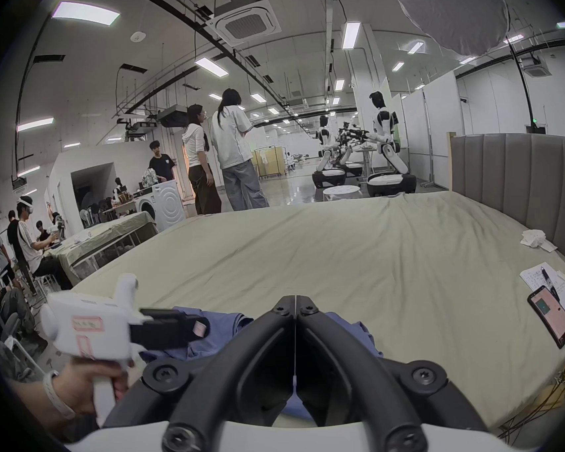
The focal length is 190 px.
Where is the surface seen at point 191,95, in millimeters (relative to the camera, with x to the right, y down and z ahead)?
(-4055, -5543, 6216)

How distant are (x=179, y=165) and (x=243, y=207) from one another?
6875 millimetres

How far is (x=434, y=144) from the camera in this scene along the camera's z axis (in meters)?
2.227

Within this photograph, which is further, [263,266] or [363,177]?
[363,177]

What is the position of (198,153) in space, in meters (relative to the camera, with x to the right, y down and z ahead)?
(-0.871, -0.728, 1.723)

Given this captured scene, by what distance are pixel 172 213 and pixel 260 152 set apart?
559.0 centimetres

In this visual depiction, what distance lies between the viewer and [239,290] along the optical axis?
0.451 metres

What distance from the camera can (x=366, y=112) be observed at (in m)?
4.637

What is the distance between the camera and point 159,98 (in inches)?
213.71

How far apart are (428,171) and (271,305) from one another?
12.057 feet

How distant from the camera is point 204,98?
6742mm

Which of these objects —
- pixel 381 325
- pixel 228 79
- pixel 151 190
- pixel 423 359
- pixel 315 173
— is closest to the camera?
pixel 423 359

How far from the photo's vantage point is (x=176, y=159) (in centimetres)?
706.3

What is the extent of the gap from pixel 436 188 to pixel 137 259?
12.271 feet

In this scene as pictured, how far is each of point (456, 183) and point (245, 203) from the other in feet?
6.448

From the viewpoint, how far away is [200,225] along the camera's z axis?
3.747ft

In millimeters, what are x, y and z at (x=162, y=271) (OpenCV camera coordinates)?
(-454, 171, 608)

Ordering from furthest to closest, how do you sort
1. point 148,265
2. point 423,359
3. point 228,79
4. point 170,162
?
1. point 228,79
2. point 170,162
3. point 148,265
4. point 423,359

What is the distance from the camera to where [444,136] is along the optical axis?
188.7 cm

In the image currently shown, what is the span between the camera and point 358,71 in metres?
4.167

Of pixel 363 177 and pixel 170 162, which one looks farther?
pixel 363 177

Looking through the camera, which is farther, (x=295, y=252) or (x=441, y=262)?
(x=295, y=252)

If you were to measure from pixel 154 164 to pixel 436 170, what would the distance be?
496.2cm
